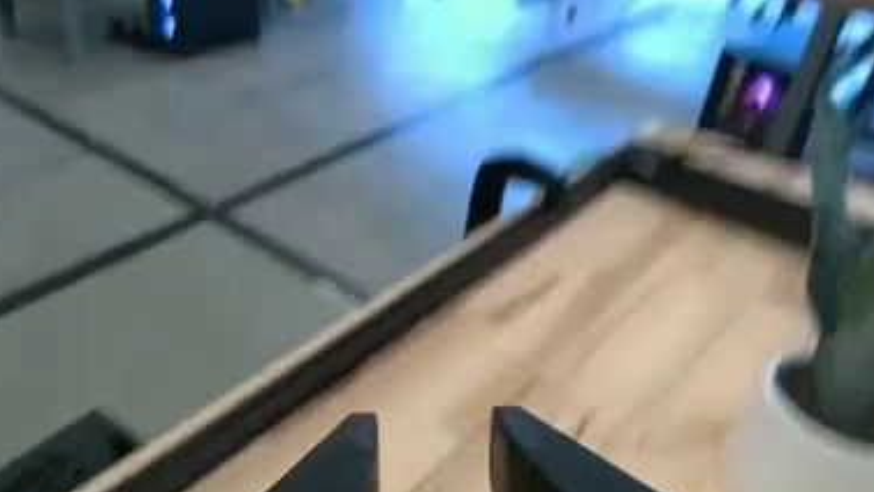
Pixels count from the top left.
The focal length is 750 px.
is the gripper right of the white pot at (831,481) No.
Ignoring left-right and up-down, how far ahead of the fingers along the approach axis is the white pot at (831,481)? Roughly 254 mm.
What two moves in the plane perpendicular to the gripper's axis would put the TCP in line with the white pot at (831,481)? Right 244 mm, down 169 mm.
